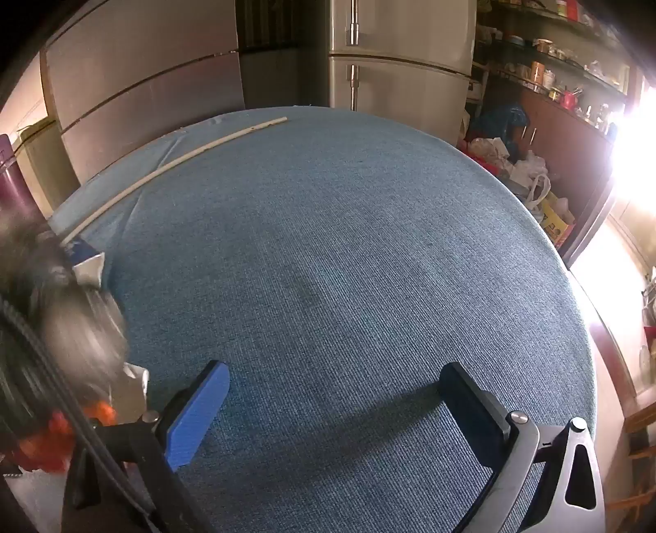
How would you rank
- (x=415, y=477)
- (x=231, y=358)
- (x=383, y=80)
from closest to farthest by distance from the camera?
(x=415, y=477) → (x=231, y=358) → (x=383, y=80)

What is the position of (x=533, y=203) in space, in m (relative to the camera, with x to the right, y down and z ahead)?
(0.860, -0.367, 0.779)

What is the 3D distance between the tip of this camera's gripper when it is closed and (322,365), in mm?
8

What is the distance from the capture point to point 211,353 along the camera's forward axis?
0.434 ft

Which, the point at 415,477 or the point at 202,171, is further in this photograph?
the point at 202,171

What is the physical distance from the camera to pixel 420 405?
11.3 centimetres

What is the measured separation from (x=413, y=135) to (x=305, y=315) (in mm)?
370

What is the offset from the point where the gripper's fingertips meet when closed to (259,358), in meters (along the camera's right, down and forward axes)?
(-0.041, 0.002, 0.003)

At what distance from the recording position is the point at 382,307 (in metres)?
0.153

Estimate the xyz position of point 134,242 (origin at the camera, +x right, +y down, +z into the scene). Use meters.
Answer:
(-0.196, -0.046, 0.191)

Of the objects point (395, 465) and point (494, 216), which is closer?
point (395, 465)

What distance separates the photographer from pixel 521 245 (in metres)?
0.185

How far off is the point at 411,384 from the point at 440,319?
48 mm

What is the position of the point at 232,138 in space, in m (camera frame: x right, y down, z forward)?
(-0.163, -0.246, 0.336)

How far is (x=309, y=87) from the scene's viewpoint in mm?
753

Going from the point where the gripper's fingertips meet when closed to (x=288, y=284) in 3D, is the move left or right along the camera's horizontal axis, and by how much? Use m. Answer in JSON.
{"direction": "left", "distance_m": 0.030}

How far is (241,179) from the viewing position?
0.247 m

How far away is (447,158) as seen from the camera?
11.71 inches

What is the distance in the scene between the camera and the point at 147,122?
0.432 m

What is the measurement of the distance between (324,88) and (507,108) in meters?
1.028

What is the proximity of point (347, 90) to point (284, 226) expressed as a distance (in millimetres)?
674

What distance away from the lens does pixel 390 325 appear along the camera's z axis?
0.145 metres

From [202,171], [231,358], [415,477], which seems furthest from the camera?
[202,171]

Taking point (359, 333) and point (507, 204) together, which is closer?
point (359, 333)

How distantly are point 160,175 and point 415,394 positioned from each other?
1.318ft

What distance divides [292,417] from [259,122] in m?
0.480

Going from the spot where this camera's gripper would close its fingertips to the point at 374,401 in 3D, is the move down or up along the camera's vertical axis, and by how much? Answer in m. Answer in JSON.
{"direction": "down", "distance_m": 0.020}
